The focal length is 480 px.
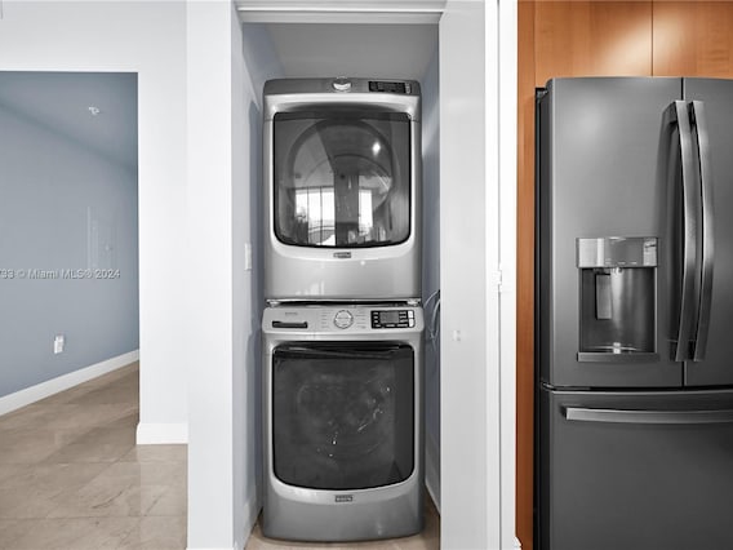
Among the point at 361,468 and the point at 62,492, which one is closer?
the point at 361,468

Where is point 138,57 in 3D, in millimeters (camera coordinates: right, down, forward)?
(-1497, -1429, 3139)

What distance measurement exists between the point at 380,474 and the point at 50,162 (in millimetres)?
3907

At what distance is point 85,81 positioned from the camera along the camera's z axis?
3.33 meters

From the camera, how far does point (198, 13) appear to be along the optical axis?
1.72m

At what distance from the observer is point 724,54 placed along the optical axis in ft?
4.78

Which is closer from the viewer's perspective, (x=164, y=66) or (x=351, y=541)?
(x=351, y=541)

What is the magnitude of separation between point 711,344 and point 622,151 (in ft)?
1.97

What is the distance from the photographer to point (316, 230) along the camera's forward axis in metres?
2.07

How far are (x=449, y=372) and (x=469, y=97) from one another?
894 millimetres

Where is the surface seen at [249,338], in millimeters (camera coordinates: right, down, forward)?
(-511, 279, 2087)

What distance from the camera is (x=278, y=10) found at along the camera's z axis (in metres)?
1.81

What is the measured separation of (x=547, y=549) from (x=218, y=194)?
156 cm

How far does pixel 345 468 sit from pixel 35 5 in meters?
3.38

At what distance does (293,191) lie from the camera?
2.07 meters

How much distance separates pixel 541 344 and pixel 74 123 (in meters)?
4.29

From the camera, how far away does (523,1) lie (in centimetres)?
141

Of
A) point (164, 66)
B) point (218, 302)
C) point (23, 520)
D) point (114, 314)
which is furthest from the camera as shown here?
point (114, 314)

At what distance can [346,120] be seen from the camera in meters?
2.07

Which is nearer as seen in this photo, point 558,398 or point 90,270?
point 558,398

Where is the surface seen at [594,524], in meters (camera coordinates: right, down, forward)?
(0.65, 0.71, 1.35)

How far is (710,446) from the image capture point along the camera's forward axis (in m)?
1.36

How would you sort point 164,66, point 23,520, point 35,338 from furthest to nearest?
point 35,338 > point 164,66 > point 23,520
